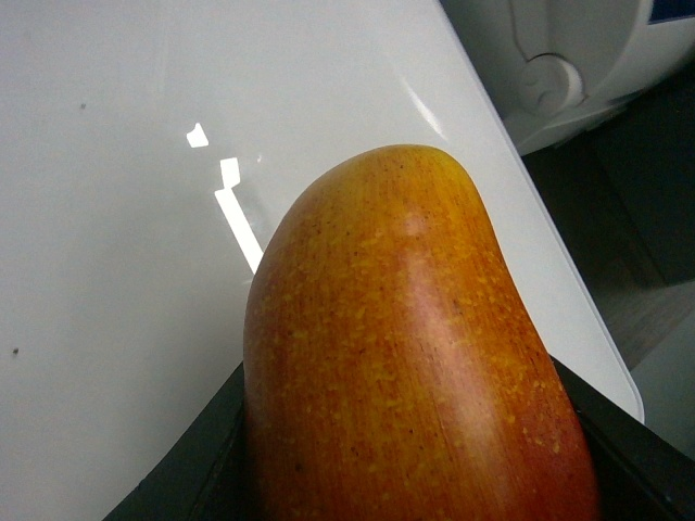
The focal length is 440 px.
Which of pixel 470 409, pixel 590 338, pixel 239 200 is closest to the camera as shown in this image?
pixel 470 409

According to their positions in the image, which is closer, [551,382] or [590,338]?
[551,382]

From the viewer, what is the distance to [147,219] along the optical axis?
0.445 ft

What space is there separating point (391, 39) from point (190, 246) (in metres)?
0.136

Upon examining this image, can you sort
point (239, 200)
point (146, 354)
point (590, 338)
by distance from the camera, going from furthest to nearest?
1. point (590, 338)
2. point (239, 200)
3. point (146, 354)

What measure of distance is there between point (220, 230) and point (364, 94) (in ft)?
0.294

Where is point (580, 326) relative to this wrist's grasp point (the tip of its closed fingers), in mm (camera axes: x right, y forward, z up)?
(97, 108, -4)

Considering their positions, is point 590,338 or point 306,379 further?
point 590,338

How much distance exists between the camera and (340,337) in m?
0.062

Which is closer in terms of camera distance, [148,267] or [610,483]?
[610,483]

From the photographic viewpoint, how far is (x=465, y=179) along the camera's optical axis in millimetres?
82

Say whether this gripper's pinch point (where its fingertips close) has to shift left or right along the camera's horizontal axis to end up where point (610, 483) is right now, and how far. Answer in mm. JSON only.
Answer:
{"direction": "right", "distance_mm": 32}

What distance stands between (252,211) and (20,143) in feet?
0.224

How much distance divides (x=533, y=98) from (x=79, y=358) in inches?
9.56

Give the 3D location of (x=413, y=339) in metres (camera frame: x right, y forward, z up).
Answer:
(0.008, 0.061, -0.010)

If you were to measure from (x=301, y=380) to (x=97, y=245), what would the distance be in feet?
0.318

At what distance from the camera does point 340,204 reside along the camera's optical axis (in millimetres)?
72

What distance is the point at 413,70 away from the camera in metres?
0.202

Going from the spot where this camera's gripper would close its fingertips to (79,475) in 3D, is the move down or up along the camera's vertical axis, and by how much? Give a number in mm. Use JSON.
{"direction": "down", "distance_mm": 31}

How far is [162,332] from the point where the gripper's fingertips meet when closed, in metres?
0.072

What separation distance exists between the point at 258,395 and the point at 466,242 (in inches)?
1.63

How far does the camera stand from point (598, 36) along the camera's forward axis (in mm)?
209

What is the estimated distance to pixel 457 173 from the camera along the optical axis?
8.1cm

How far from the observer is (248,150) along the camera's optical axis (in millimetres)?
154

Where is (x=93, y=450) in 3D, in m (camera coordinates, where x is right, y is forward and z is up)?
(-0.070, 0.114, -0.048)

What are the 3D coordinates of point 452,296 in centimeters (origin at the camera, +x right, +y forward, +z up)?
(1.4, 6.5, -0.4)

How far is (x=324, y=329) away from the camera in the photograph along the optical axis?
6.3 centimetres
